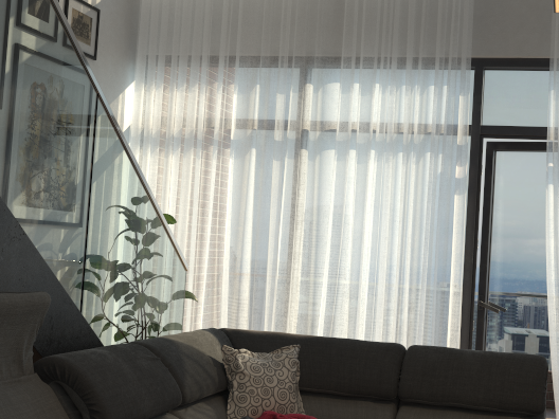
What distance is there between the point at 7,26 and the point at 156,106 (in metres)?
3.24

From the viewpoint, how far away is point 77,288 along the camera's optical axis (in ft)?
12.3

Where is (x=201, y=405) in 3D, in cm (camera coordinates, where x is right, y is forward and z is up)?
(-33, 398, -83)

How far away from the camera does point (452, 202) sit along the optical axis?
19.6ft

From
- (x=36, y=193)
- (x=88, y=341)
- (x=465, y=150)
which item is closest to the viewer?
(x=36, y=193)

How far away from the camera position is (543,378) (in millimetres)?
4105

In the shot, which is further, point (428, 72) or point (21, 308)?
point (428, 72)

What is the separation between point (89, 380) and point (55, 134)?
0.94 m

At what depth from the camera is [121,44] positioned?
6.46 m

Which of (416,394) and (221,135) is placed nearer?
(416,394)

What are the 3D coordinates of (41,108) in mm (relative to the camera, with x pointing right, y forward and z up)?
(-858, 3428, 366)

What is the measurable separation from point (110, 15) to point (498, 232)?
2960mm

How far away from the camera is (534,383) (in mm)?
4079

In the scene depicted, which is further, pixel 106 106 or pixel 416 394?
pixel 416 394

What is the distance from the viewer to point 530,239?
20.0ft

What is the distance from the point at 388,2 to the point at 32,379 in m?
3.79

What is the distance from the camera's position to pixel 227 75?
6.30 metres

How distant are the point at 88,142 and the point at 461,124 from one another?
2.83 metres

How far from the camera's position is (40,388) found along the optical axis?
3109 millimetres

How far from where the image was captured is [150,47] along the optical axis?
6475 mm

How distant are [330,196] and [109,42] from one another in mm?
1797

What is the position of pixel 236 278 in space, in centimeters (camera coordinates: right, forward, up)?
(-28, 629, -46)

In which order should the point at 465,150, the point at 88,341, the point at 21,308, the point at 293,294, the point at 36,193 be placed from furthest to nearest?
the point at 293,294 → the point at 465,150 → the point at 88,341 → the point at 36,193 → the point at 21,308
